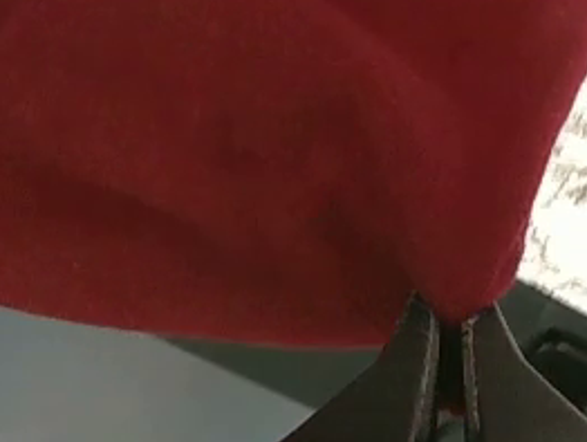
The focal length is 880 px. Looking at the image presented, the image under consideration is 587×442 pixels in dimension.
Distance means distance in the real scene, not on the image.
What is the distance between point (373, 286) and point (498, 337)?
0.148 feet

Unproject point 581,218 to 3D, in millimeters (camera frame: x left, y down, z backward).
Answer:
(-110, -1, -324)

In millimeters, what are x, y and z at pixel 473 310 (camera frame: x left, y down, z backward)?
(-27, 13, -129)

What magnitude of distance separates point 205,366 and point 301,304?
0.275 m

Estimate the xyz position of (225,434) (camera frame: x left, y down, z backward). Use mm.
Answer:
(32, 105, -453)

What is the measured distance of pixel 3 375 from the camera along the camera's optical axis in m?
0.471

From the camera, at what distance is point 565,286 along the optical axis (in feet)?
1.129

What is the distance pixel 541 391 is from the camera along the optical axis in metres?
0.096

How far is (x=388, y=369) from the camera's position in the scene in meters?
0.105

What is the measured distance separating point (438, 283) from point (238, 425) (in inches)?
12.61

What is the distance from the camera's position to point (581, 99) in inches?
11.63

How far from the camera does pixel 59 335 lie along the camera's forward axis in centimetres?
44.2

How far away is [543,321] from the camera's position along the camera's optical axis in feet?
1.174

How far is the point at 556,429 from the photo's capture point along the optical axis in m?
0.084

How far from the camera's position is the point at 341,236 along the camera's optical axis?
0.528 feet
